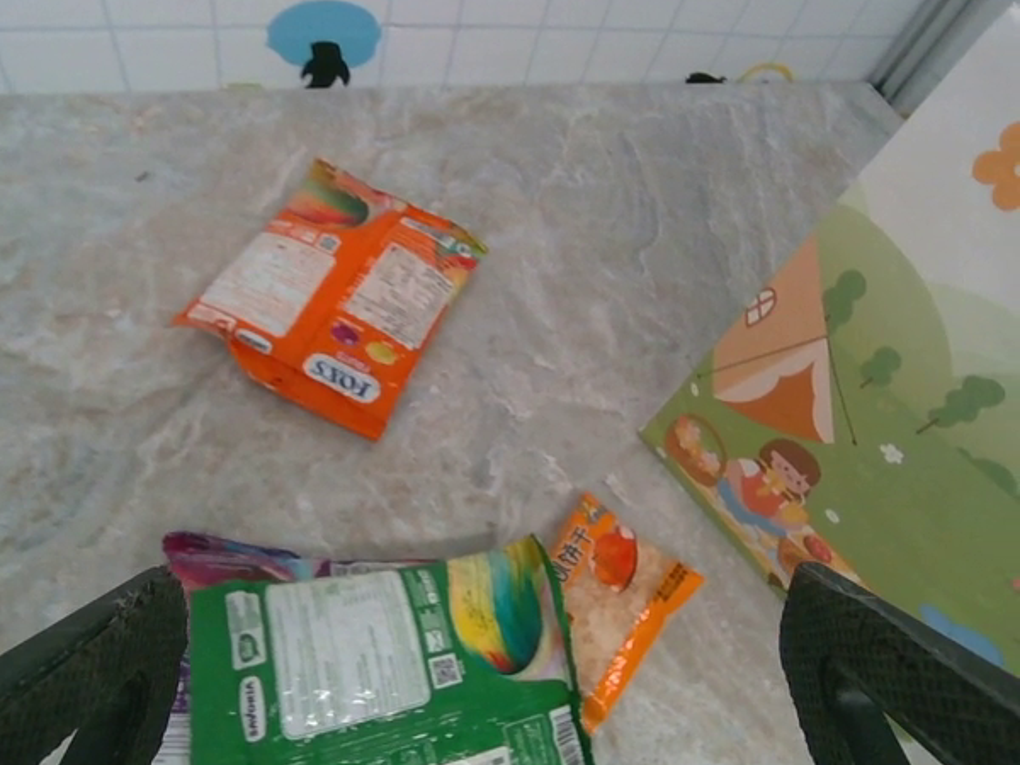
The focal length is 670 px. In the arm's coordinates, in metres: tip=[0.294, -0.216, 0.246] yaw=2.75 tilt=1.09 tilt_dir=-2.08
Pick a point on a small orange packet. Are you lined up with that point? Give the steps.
Small orange packet: pixel (621, 590)
Going straight down, the gripper lands at: (372, 741)
Gap right in the image ≈ 0.119 m
Gap up in the image ≈ 0.070 m
Image right, in the arm's axes = (cos(yaw), sin(yaw)) = (cos(2.75), sin(2.75)) = (-0.924, 0.382)
Image up, in the arm's axes = (-sin(yaw), cos(yaw)) = (-0.382, -0.924)
Move = gap right × image right + gap up × image up = 0.119 × (-0.924, 0.382) + 0.070 × (-0.382, -0.924) = (-0.137, -0.019) m
New position = tip + move = (0.294, -0.216) + (-0.137, -0.019) = (0.157, -0.235) m
Distance to move = √((-0.137)² + (-0.019)²) = 0.138 m
Lined up (within 0.02 m)? 0.138 ≥ 0.02, so no
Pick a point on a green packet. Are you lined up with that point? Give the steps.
Green packet: pixel (383, 658)
Going straight down, the gripper lands at: (372, 741)
Gap right in the image ≈ 0.002 m
Gap up in the image ≈ 0.030 m
Image right, in the arm's axes = (cos(yaw), sin(yaw)) = (cos(2.75), sin(2.75)) = (-0.924, 0.382)
Image up, in the arm's axes = (-sin(yaw), cos(yaw)) = (-0.382, -0.924)
Move = gap right × image right + gap up × image up = 0.002 × (-0.924, 0.382) + 0.030 × (-0.382, -0.924) = (-0.013, -0.027) m
New position = tip + move = (0.294, -0.216) + (-0.013, -0.027) = (0.281, -0.243) m
Distance to move = √((-0.013)² + (-0.027)²) = 0.030 m
Lined up (within 0.02 m)? 0.030 ≥ 0.02, so no
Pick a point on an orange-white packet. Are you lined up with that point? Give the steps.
Orange-white packet: pixel (332, 293)
Going straight down, the gripper lands at: (372, 741)
Gap right in the image ≈ -0.040 m
Gap up in the image ≈ 0.235 m
Image right, in the arm's axes = (cos(yaw), sin(yaw)) = (cos(2.75), sin(2.75)) = (-0.924, 0.382)
Image up, in the arm's axes = (-sin(yaw), cos(yaw)) = (-0.382, -0.924)
Move = gap right × image right + gap up × image up = -0.040 × (-0.924, 0.382) + 0.235 × (-0.382, -0.924) = (-0.053, -0.232) m
New position = tip + move = (0.294, -0.216) + (-0.053, -0.232) = (0.241, -0.448) m
Distance to move = √((-0.053)² + (-0.232)²) = 0.238 m
Lined up (within 0.02 m)? 0.238 ≥ 0.02, so no
